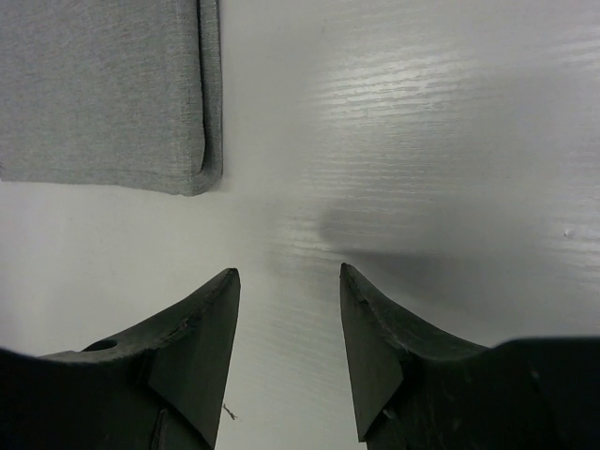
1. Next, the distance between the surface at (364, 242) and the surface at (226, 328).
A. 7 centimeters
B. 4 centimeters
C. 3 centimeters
A. 7 centimeters
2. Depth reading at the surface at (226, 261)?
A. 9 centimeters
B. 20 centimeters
B. 20 centimeters
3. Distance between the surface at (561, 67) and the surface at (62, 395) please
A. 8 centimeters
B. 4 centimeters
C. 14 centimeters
C. 14 centimeters
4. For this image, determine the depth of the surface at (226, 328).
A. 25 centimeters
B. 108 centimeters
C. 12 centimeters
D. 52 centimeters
C. 12 centimeters
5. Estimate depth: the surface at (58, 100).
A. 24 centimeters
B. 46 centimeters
A. 24 centimeters
